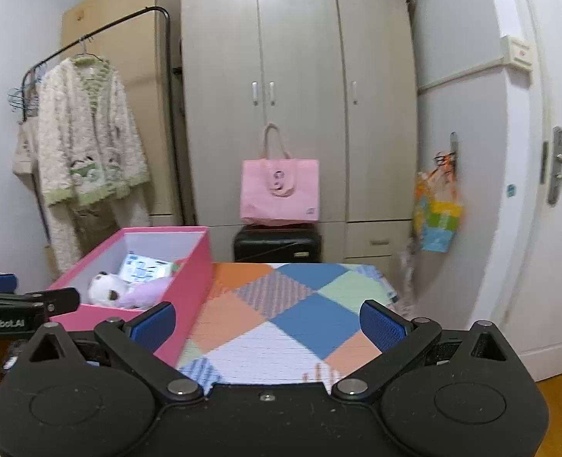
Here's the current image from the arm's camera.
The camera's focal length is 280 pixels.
### What is the distance between the camera and the point at x=221, y=64, in mm? A rough figure will do.
Its depth is about 1051 millimetres.

### Compute the depth of the point at x=341, y=67 in camera coordinates. Report lengths in mm. A rough figure will do.
The point at x=341, y=67 sits about 1057 millimetres away.

### What's the distance between the point at x=361, y=106 and the point at x=254, y=55, in mm? A rough figure will do.
Around 499 millimetres.

### Estimate depth: the point at x=361, y=106. Report lengths in mm. A rough figure will do.
The point at x=361, y=106 sits about 1115 millimetres away.

### depth from camera for the point at x=254, y=45
Report lengths in mm. A rough figure will do.
Looks like 1025 millimetres.

### What's the camera's distance to the point at x=400, y=357, in mm? A rough figure will do.
It's 67 millimetres away.

